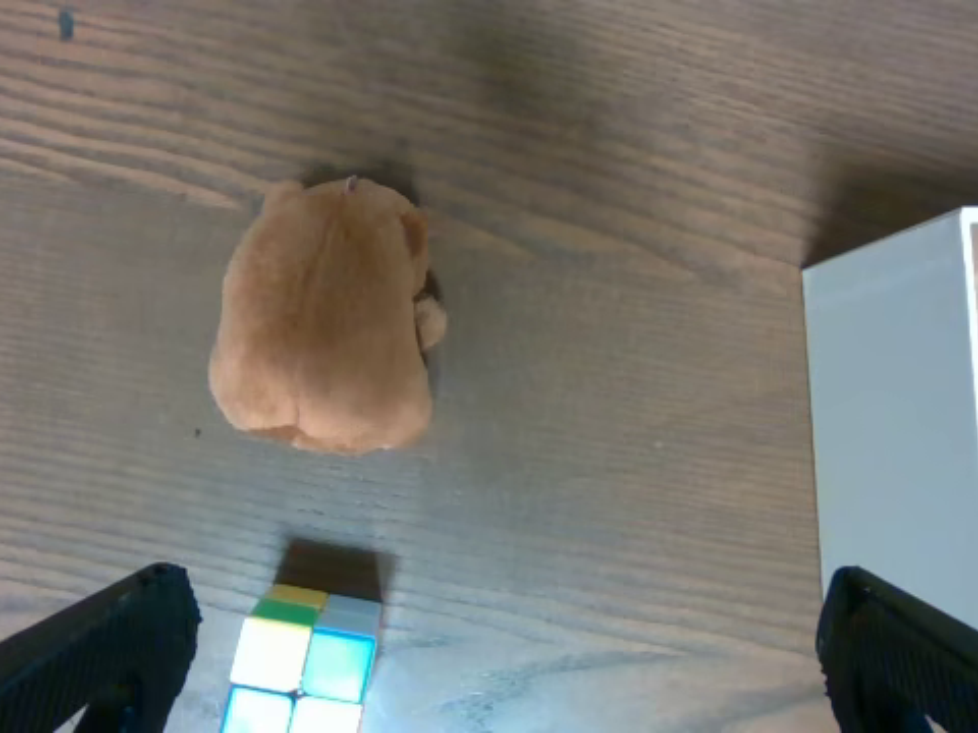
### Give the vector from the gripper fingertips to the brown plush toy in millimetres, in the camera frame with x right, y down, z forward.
(-61, -30, 133)

